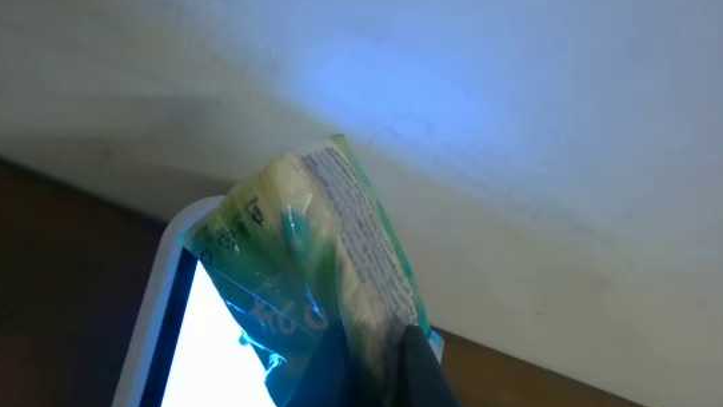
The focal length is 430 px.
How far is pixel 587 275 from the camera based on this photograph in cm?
23.8

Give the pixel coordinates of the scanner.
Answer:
(203, 339)

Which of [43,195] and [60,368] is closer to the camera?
[60,368]

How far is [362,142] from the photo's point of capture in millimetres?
192

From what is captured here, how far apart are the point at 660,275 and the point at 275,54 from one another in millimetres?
226

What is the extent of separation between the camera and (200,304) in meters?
0.16

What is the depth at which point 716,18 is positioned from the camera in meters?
0.13

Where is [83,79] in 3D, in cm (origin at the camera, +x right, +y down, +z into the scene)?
(-12.3, -5.5, 19.1)

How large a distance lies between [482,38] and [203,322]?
0.14m

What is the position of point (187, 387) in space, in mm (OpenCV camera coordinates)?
(-58, 62, 148)

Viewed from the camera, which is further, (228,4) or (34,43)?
(34,43)

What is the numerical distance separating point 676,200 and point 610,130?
55 mm

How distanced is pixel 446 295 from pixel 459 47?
0.16m

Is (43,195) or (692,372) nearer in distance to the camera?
(43,195)

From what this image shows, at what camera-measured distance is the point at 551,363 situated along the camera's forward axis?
315 mm

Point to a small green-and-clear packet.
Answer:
[312,240]

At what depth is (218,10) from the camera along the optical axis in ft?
0.52

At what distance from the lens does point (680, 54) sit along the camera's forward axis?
0.14 meters

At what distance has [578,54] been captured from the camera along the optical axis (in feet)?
0.49
